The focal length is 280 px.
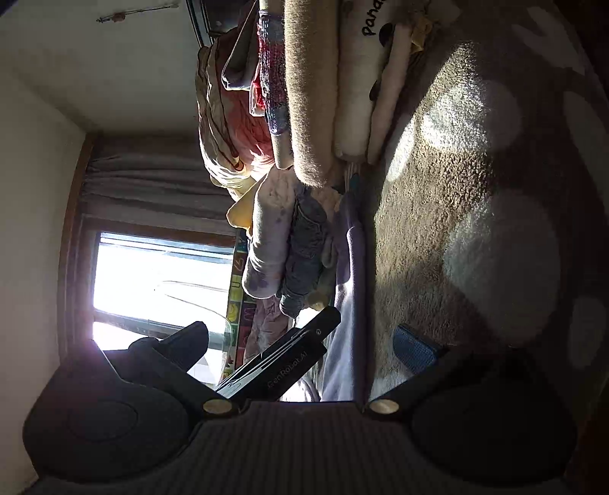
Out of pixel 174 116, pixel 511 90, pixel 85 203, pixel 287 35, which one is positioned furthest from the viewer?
pixel 85 203

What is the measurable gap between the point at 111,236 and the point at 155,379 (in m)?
2.39

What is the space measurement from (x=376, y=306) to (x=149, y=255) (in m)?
2.15

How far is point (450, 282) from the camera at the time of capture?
137 millimetres

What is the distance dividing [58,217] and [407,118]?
251.6cm

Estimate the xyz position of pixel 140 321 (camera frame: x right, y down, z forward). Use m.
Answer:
(-1.271, 0.512, 1.950)

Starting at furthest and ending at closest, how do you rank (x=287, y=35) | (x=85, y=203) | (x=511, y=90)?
(x=85, y=203) > (x=287, y=35) > (x=511, y=90)

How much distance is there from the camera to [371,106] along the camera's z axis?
0.751 feet

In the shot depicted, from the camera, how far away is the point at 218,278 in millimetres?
1983

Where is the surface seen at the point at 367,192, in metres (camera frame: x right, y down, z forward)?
(0.072, -0.072, 0.303)

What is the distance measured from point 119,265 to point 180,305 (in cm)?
67.5

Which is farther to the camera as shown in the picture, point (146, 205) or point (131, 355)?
point (146, 205)

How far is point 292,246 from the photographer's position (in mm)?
417

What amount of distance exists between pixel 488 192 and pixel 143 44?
1404 mm

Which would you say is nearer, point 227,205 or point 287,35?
point 287,35

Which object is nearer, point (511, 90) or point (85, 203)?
point (511, 90)

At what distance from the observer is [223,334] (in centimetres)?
189.5

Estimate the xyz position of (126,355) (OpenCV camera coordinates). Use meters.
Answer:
(-0.057, 0.032, 0.076)

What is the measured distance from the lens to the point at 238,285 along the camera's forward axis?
74.47 inches

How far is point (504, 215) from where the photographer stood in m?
0.11

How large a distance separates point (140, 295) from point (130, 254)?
0.34m

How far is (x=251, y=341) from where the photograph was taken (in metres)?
1.78

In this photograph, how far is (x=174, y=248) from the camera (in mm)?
1974
